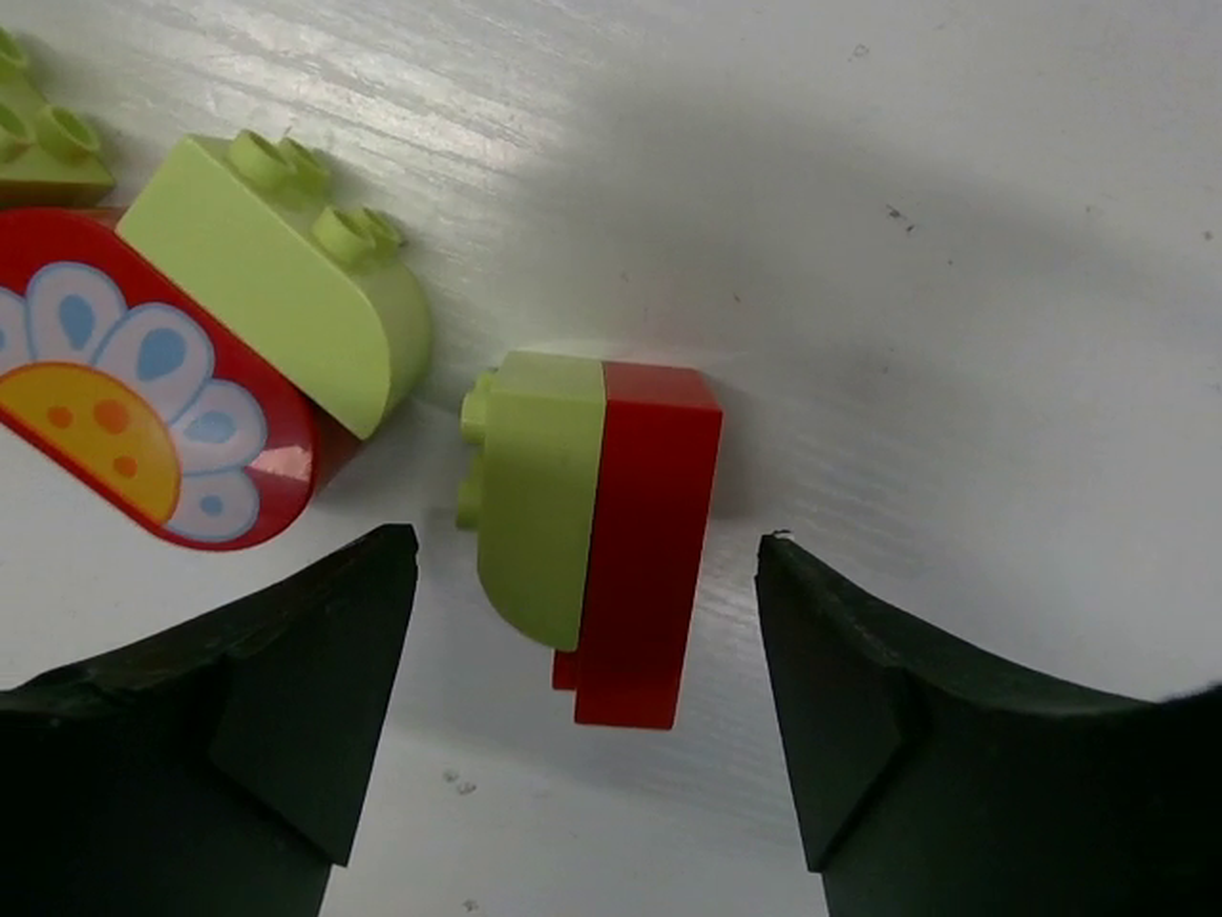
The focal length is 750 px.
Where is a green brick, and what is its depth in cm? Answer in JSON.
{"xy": [302, 276], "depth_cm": 11.3}
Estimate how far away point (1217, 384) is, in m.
0.155
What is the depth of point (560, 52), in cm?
13.1
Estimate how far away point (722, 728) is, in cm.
18.0
